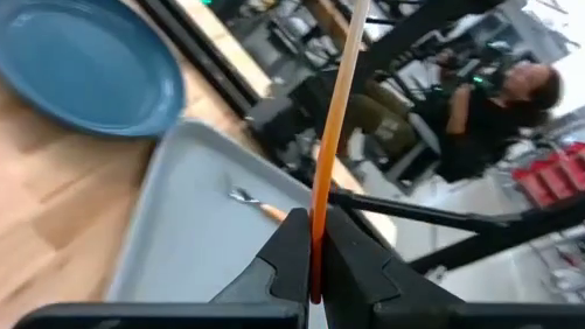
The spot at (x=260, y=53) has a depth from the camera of 268.7 centimeters.
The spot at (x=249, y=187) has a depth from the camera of 58.3 centimeters.
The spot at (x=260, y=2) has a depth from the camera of 278.5 centimeters.
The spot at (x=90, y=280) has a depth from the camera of 35.1 centimeters.
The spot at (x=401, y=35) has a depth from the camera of 55.3 centimeters.
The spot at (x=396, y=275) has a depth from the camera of 6.8 centimeters.
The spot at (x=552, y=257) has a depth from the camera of 498.4 centimeters.
